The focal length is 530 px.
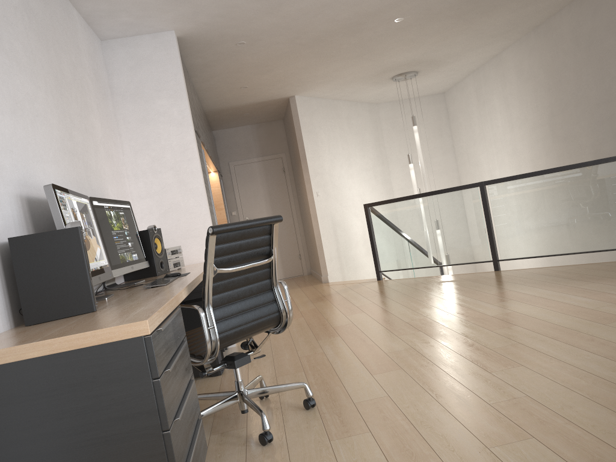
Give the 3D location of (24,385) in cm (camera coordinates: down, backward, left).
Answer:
(43, -147, 78)

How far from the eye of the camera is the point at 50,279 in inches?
77.1

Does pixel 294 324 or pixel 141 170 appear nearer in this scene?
pixel 141 170

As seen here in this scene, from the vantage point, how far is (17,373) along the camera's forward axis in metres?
1.47

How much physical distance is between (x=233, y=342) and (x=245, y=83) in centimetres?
461

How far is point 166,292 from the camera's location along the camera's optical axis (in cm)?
228

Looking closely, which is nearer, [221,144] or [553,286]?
[553,286]

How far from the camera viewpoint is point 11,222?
6.97ft

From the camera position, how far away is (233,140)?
9.05m

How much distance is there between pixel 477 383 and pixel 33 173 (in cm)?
233

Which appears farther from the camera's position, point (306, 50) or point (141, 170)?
point (306, 50)

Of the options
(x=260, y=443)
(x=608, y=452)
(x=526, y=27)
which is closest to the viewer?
(x=608, y=452)

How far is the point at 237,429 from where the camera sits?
2606mm

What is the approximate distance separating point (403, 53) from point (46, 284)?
550 centimetres

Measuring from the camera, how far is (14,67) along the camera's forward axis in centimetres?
245

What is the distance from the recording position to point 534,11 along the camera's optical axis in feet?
18.8

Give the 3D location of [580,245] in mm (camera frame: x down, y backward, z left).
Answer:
(148, -5361, -2735)

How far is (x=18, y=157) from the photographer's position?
90.9 inches

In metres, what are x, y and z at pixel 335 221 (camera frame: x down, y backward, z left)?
(-0.14, -7.92, -0.42)

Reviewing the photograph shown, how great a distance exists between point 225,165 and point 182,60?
4.25 metres

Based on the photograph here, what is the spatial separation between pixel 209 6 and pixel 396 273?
4.33m

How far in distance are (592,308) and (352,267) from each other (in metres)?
4.67

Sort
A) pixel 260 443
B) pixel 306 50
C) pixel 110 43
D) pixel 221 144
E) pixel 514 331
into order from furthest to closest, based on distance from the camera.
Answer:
pixel 221 144 > pixel 306 50 > pixel 110 43 > pixel 514 331 > pixel 260 443
